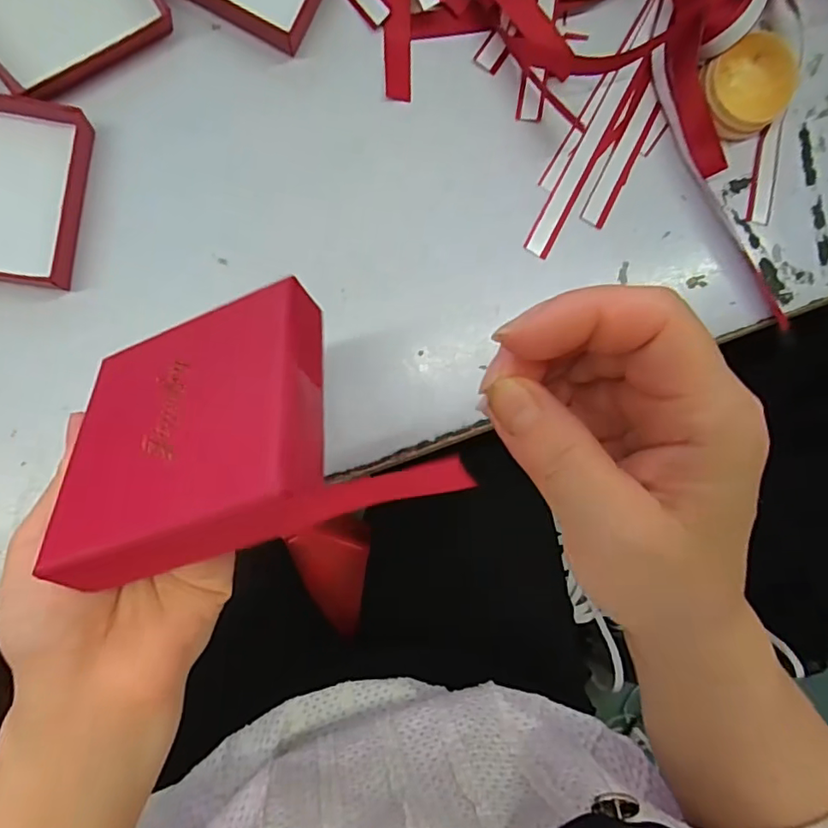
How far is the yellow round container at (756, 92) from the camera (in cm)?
34.0
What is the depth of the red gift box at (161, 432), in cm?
17.9
